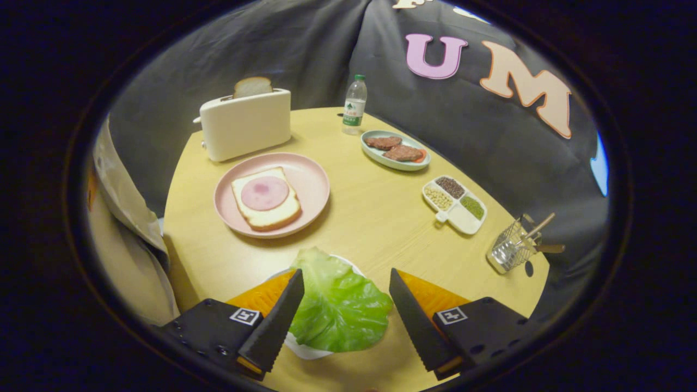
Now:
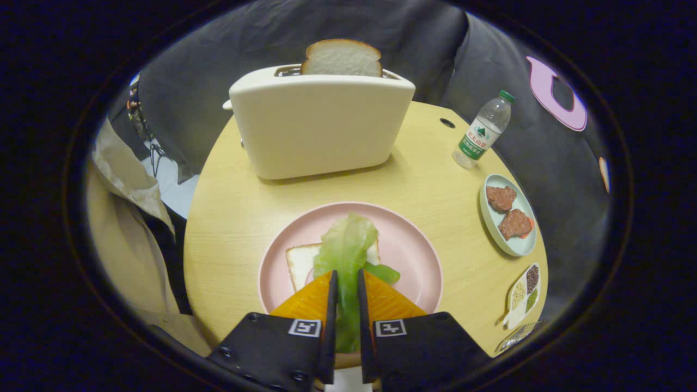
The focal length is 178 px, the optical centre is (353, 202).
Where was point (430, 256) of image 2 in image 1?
[316, 169]
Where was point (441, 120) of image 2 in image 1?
[338, 114]
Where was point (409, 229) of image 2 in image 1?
[300, 160]
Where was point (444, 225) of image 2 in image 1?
[334, 162]
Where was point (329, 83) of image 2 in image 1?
[246, 101]
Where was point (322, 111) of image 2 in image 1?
[244, 115]
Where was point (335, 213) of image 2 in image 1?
[258, 163]
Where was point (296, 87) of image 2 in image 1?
[230, 104]
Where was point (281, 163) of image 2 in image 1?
[228, 147]
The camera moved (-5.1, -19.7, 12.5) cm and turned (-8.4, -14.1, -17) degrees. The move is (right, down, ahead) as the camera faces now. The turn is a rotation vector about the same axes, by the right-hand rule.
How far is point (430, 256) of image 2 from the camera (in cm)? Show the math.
Same point in image 1: (316, 169)
Lens distortion: too large to triangulate
Depth: about 18.9 cm
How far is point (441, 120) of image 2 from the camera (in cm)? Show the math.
Same point in image 1: (338, 114)
Lens distortion: too large to triangulate
Depth: about 44.8 cm
